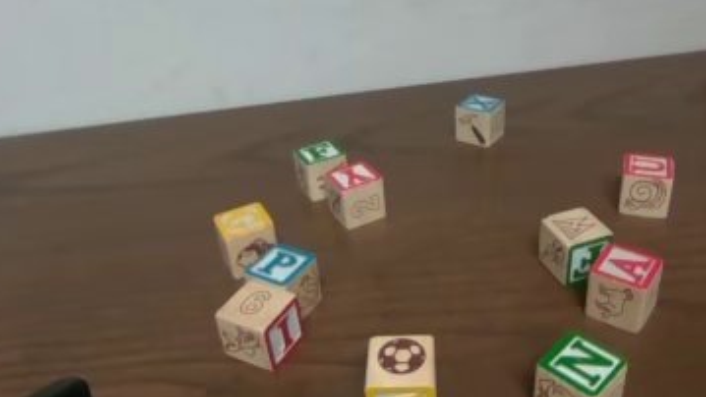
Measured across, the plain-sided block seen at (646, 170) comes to 3 cm.
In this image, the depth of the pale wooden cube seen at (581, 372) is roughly 27 cm.
